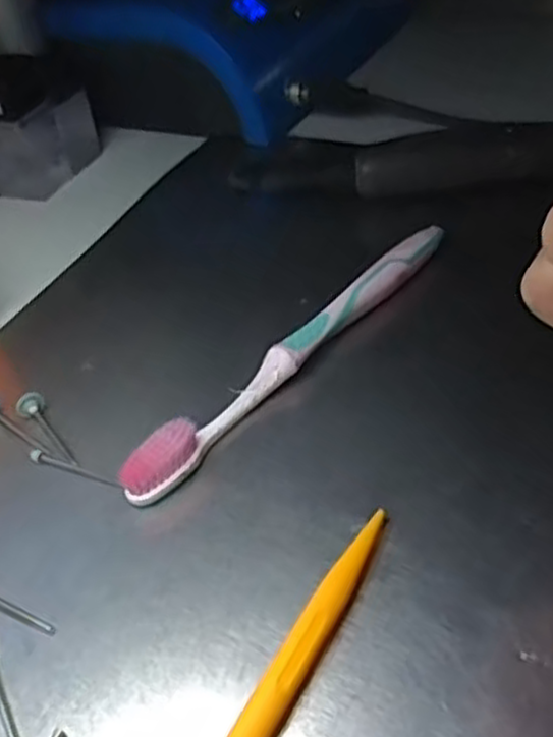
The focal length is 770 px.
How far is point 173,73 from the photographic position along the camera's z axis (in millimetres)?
458

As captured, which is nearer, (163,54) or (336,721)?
(336,721)

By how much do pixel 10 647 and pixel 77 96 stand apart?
34.4 cm

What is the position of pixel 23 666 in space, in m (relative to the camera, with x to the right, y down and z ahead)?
(-0.071, 0.084, 0.216)

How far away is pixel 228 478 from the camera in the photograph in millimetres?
261

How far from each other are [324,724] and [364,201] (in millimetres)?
263

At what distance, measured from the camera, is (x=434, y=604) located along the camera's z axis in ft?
0.706

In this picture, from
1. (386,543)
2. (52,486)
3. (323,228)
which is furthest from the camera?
(323,228)

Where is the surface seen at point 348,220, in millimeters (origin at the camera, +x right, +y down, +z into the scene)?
(37, -77, 398)

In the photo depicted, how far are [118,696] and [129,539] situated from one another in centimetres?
5.2

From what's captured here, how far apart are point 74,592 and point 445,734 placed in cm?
11.4

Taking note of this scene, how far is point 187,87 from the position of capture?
46.1 cm

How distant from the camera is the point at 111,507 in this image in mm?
256

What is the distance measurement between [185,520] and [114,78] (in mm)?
340

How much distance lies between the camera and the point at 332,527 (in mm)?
240

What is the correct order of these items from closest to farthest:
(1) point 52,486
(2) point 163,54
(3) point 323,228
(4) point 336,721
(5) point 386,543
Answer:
(4) point 336,721
(5) point 386,543
(1) point 52,486
(3) point 323,228
(2) point 163,54

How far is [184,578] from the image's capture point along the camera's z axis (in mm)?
231

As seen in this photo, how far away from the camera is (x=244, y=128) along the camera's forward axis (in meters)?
0.458

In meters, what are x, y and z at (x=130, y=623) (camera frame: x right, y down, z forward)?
(-0.042, 0.074, 0.223)

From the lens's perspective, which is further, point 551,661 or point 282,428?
point 282,428

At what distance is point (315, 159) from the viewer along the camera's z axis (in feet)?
1.517

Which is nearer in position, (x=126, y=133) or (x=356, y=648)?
(x=356, y=648)

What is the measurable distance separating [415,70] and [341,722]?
52.6cm
